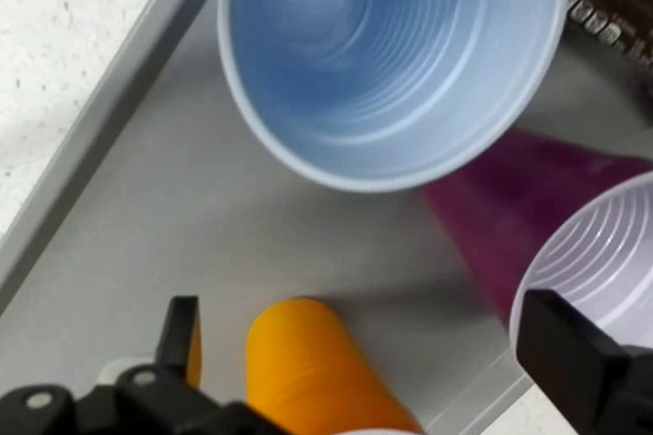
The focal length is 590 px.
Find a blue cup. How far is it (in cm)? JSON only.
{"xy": [386, 55], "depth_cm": 24.7}
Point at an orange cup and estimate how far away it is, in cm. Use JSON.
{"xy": [317, 389], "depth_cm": 24.6}
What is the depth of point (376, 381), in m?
0.259
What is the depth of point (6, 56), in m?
0.258
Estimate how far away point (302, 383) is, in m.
0.253
